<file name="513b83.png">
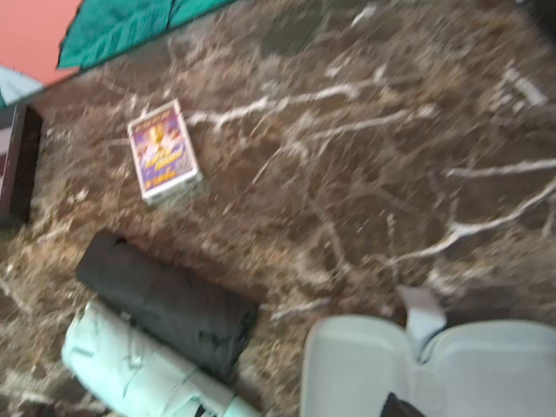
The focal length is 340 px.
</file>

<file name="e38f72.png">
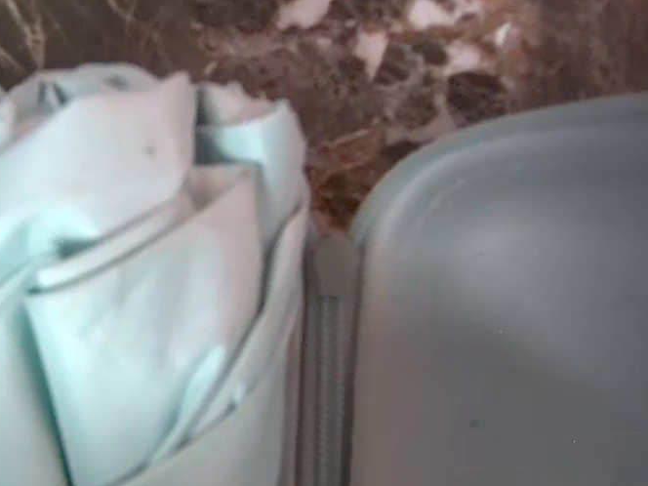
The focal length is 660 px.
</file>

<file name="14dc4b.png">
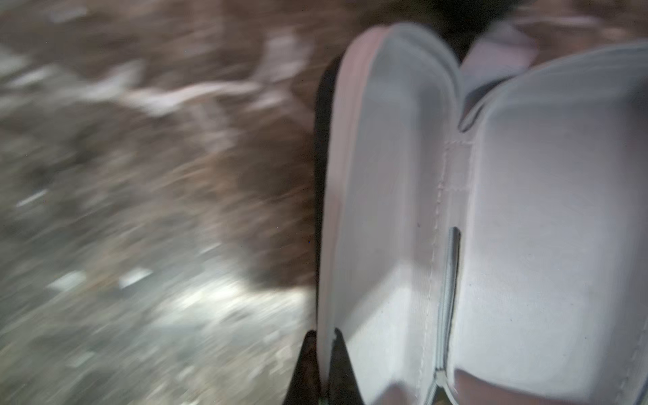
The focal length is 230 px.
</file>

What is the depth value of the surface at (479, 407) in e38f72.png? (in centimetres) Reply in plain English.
Maybe 13.2 cm.
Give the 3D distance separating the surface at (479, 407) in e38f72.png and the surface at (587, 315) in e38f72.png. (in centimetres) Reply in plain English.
approx 2.3 cm
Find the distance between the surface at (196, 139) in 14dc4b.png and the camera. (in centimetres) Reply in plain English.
Estimated at 10.2 cm.
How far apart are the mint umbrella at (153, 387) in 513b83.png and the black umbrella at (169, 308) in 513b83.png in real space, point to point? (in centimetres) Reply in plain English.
I get 5.3 cm.
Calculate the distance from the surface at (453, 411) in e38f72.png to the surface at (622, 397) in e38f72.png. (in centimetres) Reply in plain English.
My estimate is 2.8 cm.
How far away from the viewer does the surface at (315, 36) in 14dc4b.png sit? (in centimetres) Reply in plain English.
Roughly 10.0 cm.
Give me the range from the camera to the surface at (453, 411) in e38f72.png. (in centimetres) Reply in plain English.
It's 13.1 cm away.
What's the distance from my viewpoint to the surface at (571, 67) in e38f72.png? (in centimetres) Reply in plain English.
Somewhere near 13.6 cm.
